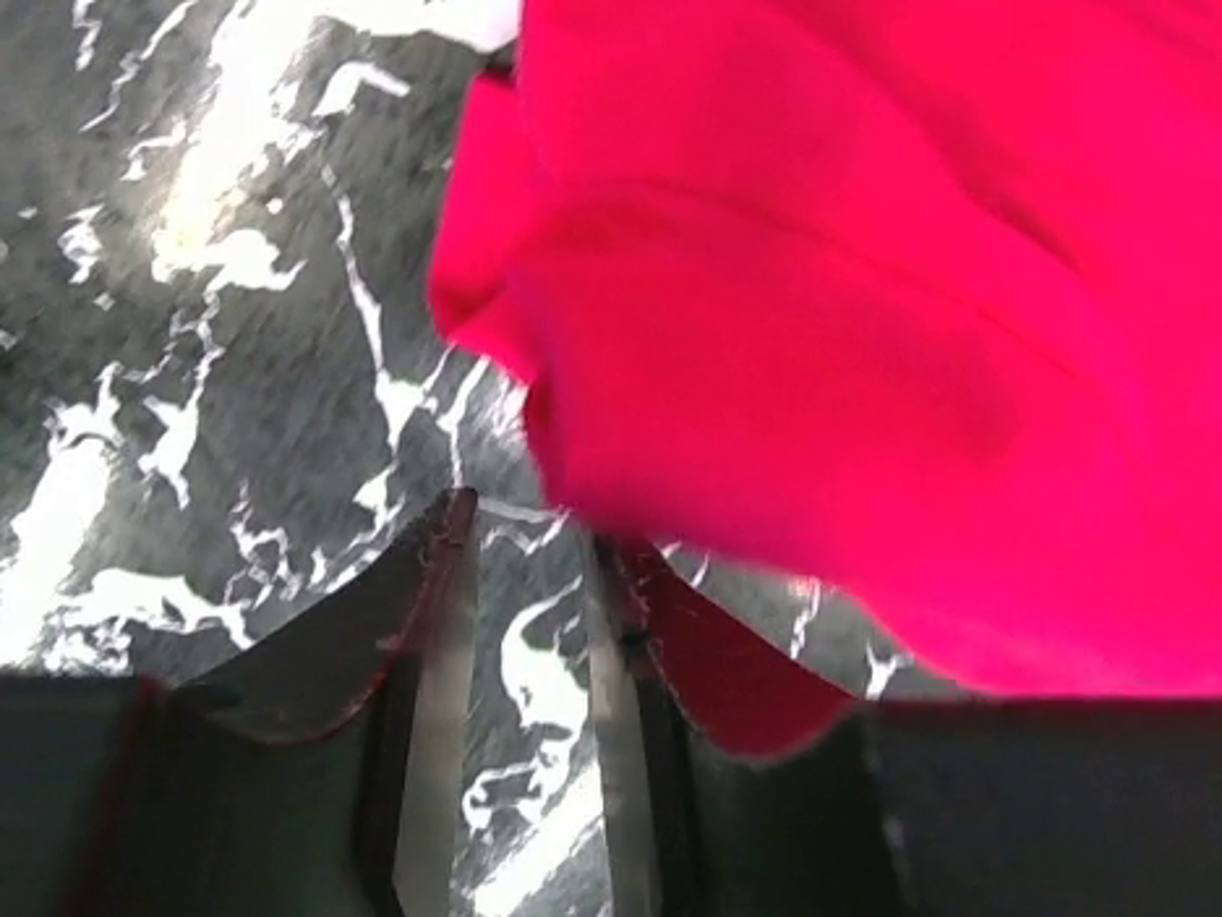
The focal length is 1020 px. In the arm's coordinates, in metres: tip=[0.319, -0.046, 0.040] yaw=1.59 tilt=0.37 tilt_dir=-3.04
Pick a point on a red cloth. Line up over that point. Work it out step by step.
Red cloth: pixel (907, 228)
Where the gripper would land: (534, 456)
Gap right in the picture ≈ 0.052 m
Gap up in the picture ≈ 0.042 m
Picture right, in the arm's axes = (cos(yaw), sin(yaw)) = (cos(1.59), sin(1.59)) = (-0.019, 1.000)
Picture up, in the arm's axes = (-sin(yaw), cos(yaw)) = (-1.000, -0.019)
Move = gap right · picture right + gap up · picture up = 0.052 · (-0.019, 1.000) + 0.042 · (-1.000, -0.019) = (-0.043, 0.051) m
Target = tip + move = (0.319, -0.046) + (-0.043, 0.051) = (0.276, 0.005) m
Distance to move = √((-0.043)² + 0.051²) = 0.067 m
Already lined up (within 0.02 m)? 0.067 ≥ 0.02, so no
